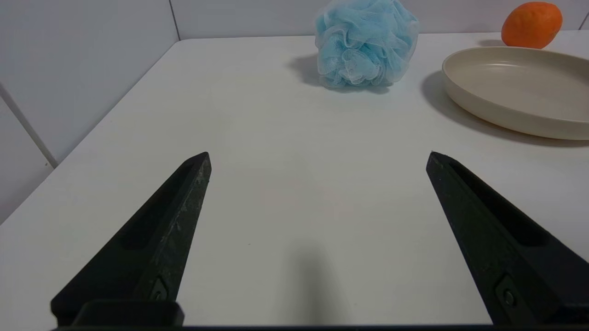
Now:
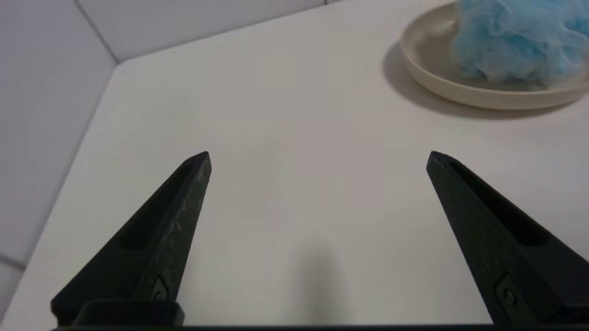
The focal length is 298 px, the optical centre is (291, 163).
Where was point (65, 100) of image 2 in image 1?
[132, 49]
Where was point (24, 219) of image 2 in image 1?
[70, 127]
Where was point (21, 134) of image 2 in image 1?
[92, 59]
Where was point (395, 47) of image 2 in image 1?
[437, 73]
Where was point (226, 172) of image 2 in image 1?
[261, 134]
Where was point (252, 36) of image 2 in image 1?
[306, 43]
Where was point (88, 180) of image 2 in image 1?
[132, 115]
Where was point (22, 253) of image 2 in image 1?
[59, 154]
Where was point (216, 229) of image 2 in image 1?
[242, 173]
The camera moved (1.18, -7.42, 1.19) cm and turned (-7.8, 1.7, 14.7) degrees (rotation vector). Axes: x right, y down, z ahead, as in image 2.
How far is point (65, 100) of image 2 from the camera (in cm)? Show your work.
Same point in image 1: (132, 49)
Lens distortion: small
With the camera's turn undone = (132, 49) rotated by (7.8, -1.7, -14.7) degrees = (80, 47)
Disparity in y = 47 − 100 = -53 px
Pixels from centre = 47 − 163 = -116 px
Depth = (focal length × move down − pixels from centre × move ahead) ÷ disparity = (298 × (-7.42) − (-116) × 1.19) ÷ (-53) = (-2211.16 − (-138.04)) ÷ (-53) = -2073.12 ÷ (-53) = 39.1 cm
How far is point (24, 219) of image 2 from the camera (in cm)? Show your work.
Same point in image 1: (70, 127)
Lens distortion: small
With the camera's turn undone = (70, 127) rotated by (7.8, -1.7, -14.7) degrees = (46, 145)
Disparity in y = 145 − 219 = -74 px
Pixels from centre = 145 − 163 = -18 px
Depth = (focal length × move down − pixels from centre × move ahead) ÷ disparity = (298 × (-7.42) − (-18) × 1.19) ÷ (-74) = (-2211.16 − (-21.42)) ÷ (-74) = -2189.74 ÷ (-74) = 29.6 cm
